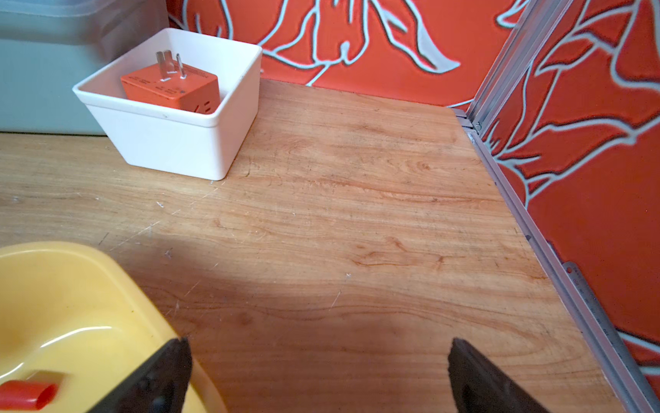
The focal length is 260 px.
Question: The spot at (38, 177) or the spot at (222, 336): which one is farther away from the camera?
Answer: the spot at (38, 177)

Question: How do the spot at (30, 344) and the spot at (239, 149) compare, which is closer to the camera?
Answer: the spot at (30, 344)

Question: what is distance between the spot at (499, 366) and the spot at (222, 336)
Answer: about 8 inches

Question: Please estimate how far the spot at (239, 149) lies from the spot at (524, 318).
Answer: about 12 inches

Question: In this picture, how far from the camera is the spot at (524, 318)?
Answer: about 8 inches

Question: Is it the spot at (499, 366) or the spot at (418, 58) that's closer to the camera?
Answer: the spot at (499, 366)

